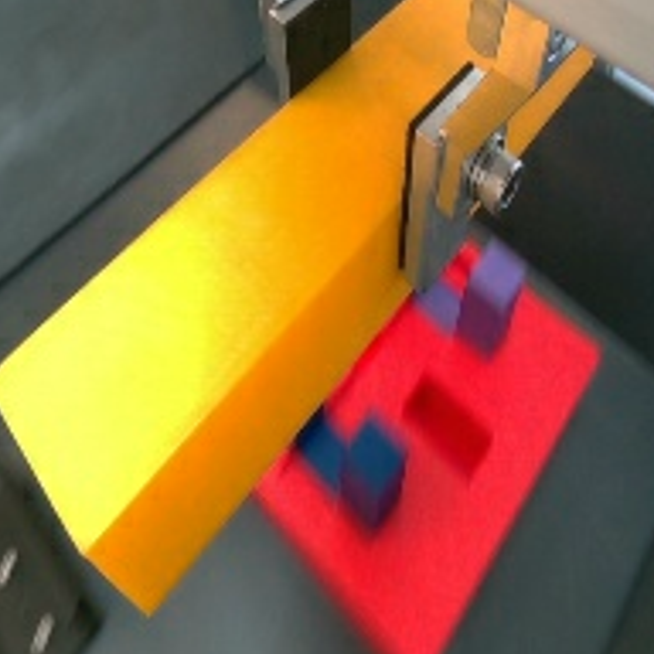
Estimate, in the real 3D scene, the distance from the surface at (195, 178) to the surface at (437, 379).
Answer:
0.312m
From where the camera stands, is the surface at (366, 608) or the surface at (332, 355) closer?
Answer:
The surface at (332, 355)
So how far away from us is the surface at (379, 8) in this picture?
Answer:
0.530m
